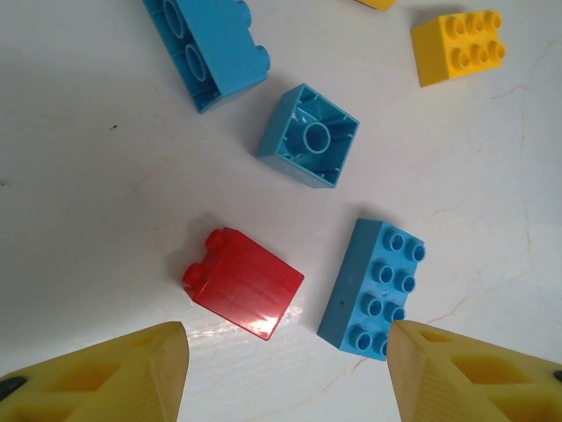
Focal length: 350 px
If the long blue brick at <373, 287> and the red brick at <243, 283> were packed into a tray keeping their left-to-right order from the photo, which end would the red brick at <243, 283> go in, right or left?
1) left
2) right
1
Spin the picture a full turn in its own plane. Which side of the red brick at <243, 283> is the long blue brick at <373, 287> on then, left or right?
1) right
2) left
1
